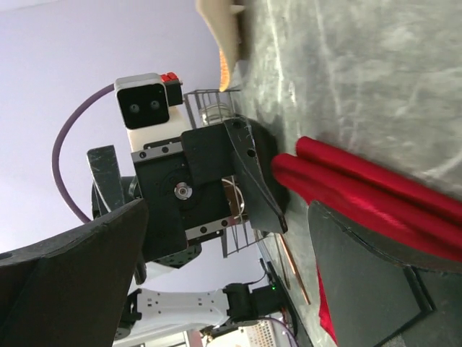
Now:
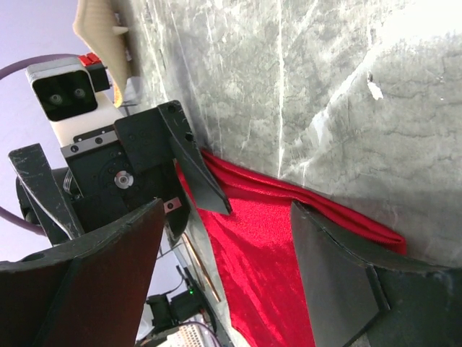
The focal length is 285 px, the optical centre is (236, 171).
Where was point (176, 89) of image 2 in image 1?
[299, 59]
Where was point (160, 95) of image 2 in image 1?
[273, 73]
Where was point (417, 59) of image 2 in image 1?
out of view
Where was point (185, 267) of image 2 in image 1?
[268, 262]
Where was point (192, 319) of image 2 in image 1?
[272, 315]
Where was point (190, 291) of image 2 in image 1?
[272, 287]
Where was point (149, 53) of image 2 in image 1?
[268, 26]
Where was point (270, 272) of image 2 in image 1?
hidden
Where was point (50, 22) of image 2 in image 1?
[170, 13]
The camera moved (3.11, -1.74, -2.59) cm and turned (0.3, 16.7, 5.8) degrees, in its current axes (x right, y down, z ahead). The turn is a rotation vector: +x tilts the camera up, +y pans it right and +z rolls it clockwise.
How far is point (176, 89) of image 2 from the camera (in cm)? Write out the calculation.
Same point in image 1: (299, 59)
Lens distortion: small
Without the rotation = (299, 59) rotated by (-0.3, -16.7, -5.8) degrees = (204, 61)
Disparity in x = 204 - 176 = 28 px
Pixels from centre = 204 - 236 = -32 px
Depth = (focal length * move right - pixels from centre * move ahead) / disparity = (285 * 3.11 - (-32) * (-2.59)) / 28 = (886.35 - 82.88) / 28 = 803.47 / 28 = 28.7 cm
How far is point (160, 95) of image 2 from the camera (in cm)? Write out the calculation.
Same point in image 1: (273, 73)
Lens distortion: small
Without the rotation = (273, 73) rotated by (-0.3, -16.7, -5.8) degrees = (179, 75)
Disparity in y = 75 - 95 = -20 px
Pixels from centre = 75 - 171 = -96 px
Depth = (focal length * move down - pixels from centre * move ahead) / disparity = (285 * (-1.74) - (-96) * (-2.59)) / (-20) = (-495.9 - 248.64) / (-20) = -744.54 / (-20) = 37.2 cm
